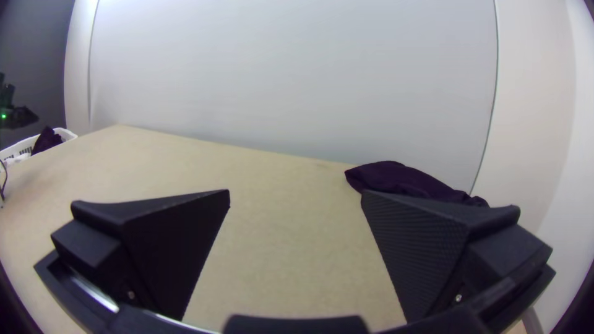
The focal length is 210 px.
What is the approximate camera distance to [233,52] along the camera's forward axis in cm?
57.9

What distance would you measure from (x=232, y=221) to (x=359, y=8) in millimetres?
604

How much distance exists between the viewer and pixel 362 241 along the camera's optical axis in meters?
0.273

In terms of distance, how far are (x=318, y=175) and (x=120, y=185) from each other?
0.436 m

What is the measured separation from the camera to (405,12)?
47.8 cm

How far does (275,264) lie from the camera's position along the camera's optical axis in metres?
0.223

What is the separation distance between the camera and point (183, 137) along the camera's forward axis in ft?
2.088

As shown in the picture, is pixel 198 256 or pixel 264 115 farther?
pixel 264 115

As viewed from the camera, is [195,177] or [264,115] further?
[264,115]

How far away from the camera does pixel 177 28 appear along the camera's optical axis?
1.877 feet

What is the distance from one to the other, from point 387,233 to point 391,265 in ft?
0.048

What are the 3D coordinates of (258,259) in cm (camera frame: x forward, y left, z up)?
(22.8, 4.7, -14.4)

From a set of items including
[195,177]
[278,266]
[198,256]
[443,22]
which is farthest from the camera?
[443,22]

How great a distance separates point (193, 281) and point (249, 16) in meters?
0.651

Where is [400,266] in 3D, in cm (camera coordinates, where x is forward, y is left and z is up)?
(6.7, -4.1, -5.0)

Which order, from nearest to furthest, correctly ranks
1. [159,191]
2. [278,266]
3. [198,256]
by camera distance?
[198,256] < [278,266] < [159,191]

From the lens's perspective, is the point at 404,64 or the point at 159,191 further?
the point at 404,64

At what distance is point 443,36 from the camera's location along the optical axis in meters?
0.479

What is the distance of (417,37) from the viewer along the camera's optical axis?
19.53 inches

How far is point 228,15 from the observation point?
547mm

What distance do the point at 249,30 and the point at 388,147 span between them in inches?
21.23

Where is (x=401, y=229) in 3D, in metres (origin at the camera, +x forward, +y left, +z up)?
(0.069, -0.039, -0.034)

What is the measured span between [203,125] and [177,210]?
654mm
